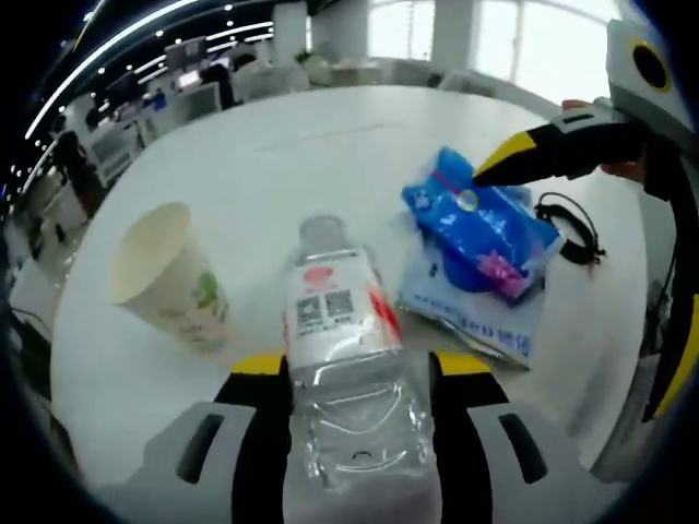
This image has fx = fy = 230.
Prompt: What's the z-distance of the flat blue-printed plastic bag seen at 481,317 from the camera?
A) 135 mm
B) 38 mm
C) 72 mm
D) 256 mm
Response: A) 135 mm

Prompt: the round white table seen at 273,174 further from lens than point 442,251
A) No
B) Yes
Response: B) Yes

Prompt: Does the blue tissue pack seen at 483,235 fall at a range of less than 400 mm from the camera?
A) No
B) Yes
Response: B) Yes

